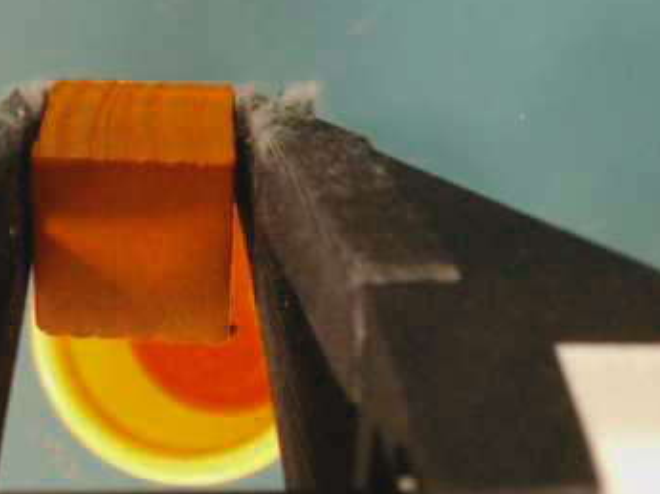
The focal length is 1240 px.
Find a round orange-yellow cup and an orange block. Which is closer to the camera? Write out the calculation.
Round orange-yellow cup: pixel (161, 420), depth ≈ 22.9 cm
Orange block: pixel (134, 203), depth ≈ 13.2 cm
Depths: 13.2 < 22.9
Answer: orange block
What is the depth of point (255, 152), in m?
0.134
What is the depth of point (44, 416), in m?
0.281
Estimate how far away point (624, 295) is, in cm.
8.5
